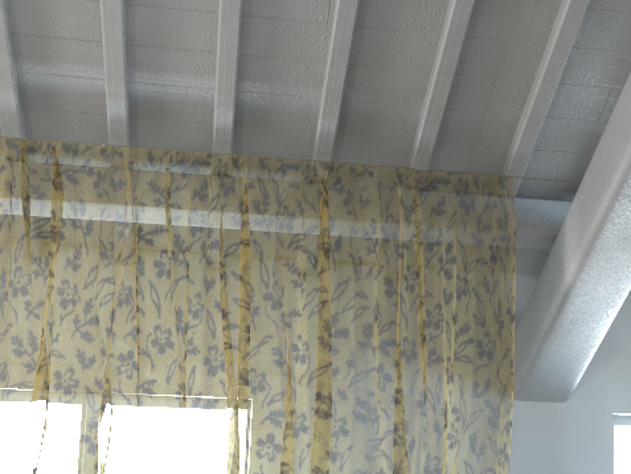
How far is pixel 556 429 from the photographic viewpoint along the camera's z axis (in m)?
5.76

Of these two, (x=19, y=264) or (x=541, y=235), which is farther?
(x=19, y=264)

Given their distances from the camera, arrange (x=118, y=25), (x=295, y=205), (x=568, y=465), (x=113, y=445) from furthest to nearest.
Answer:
(x=295, y=205)
(x=113, y=445)
(x=568, y=465)
(x=118, y=25)

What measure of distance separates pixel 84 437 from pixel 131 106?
6.18 meters

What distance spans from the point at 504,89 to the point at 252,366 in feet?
20.5

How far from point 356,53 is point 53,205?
1160 cm

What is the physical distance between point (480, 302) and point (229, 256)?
2.40 m

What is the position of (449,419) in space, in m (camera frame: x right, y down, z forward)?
(1.16, 1.58, 10.05)

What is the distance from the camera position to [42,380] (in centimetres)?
1501

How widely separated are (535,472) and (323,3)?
2.60 meters

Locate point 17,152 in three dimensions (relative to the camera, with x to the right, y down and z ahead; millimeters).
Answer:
(-2676, -749, 10974)

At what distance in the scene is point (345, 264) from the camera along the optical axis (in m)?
11.1

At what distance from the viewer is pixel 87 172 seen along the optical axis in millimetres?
10898

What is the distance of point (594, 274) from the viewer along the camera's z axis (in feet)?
16.1

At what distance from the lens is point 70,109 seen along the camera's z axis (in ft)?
16.3

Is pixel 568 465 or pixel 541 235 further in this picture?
pixel 568 465

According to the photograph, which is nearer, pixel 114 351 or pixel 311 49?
pixel 311 49

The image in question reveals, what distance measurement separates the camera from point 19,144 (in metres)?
11.0

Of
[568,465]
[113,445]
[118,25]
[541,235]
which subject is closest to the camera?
[118,25]

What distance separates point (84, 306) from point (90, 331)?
23cm

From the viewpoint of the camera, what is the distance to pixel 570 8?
4.41 meters

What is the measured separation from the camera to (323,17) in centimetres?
455

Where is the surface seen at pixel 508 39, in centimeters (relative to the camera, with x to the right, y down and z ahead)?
(76, -78, 462)
